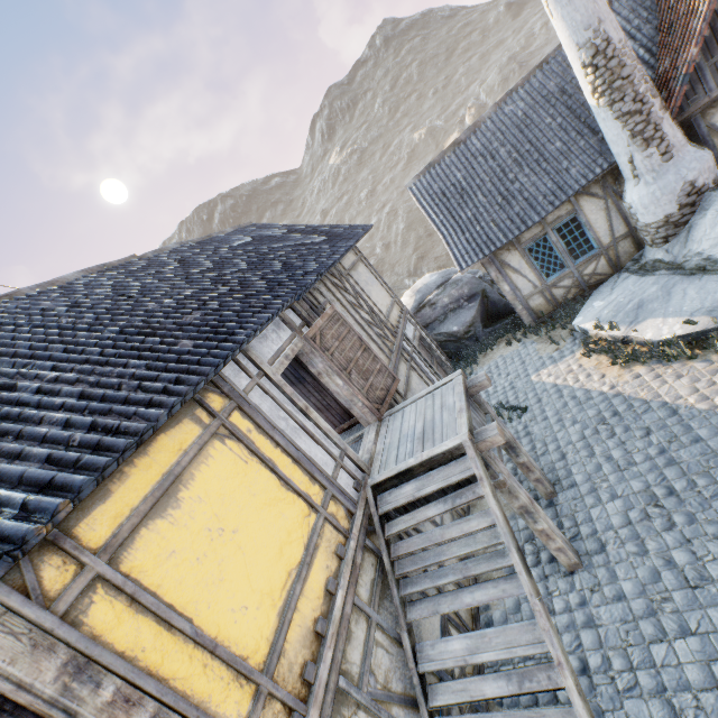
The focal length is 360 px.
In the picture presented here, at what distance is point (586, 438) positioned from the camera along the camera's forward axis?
7230 millimetres

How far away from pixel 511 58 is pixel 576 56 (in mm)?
61776

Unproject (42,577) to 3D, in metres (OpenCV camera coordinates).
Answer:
(-2.16, 1.49, 2.45)

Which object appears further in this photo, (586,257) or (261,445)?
(586,257)

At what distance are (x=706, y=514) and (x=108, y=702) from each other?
697 centimetres

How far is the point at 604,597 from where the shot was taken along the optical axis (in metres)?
5.05

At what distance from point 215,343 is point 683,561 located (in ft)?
21.8

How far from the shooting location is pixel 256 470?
4.24 m

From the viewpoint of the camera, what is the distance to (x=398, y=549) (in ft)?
16.0

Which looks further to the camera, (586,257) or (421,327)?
(421,327)

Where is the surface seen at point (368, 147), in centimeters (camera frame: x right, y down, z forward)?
(206, -4576, 7769)

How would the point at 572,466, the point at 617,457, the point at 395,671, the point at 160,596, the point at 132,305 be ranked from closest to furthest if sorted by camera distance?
the point at 160,596, the point at 395,671, the point at 132,305, the point at 617,457, the point at 572,466

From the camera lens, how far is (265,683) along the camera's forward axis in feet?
10.2

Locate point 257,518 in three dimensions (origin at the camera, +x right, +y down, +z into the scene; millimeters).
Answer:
(-1109, 1746, 3920)

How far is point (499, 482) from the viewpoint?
491cm

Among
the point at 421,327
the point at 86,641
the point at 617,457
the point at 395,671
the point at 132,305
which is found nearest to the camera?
the point at 86,641

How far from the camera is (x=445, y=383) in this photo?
247 inches

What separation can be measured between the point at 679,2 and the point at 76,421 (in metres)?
13.6

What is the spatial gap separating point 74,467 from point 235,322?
2.63 m

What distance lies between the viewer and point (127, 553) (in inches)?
113

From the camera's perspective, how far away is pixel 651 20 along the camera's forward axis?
29.2ft

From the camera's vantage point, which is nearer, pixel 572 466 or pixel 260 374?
pixel 260 374

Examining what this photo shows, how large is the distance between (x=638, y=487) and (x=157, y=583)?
6850 mm
